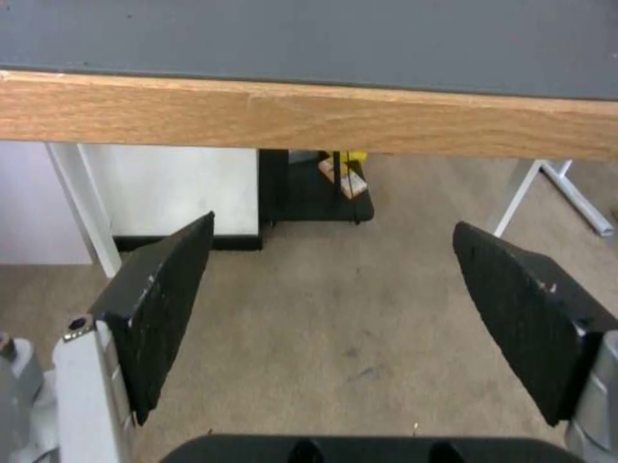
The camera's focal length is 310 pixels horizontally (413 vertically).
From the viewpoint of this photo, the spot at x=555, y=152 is 16.2cm away.
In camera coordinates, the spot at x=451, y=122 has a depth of 14.7cm.
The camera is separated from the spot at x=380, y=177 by 138.7cm.
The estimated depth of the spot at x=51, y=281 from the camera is 96.9cm.
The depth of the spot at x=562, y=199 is 143.3cm.
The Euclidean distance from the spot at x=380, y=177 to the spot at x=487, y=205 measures 47.0cm.
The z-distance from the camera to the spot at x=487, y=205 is 135.6cm.
